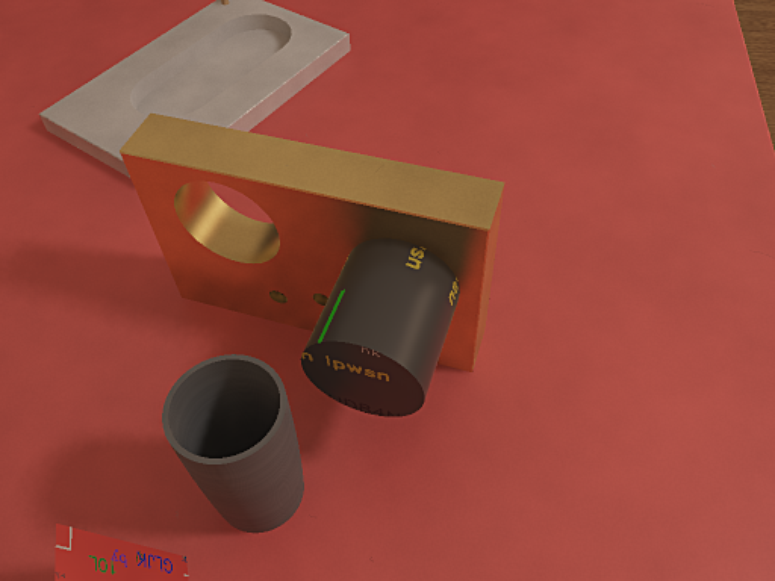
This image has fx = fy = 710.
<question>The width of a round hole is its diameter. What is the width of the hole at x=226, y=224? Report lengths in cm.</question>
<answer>around 4.2 cm</answer>
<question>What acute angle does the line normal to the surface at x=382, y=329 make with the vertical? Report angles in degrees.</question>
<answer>around 14°</answer>
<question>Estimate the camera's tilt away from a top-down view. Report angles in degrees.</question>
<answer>around 38°</answer>
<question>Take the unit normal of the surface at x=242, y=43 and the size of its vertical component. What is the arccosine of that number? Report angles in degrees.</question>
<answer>around 0°</answer>
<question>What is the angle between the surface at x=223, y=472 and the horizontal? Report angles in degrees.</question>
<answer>around 90°</answer>
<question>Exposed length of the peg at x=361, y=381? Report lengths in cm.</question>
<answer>around 4.4 cm</answer>
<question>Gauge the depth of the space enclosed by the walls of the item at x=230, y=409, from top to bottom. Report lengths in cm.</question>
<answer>around 5.8 cm</answer>
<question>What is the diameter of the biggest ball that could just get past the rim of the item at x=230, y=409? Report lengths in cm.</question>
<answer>around 3.3 cm</answer>
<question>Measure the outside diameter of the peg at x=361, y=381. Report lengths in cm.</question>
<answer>around 4.2 cm</answer>
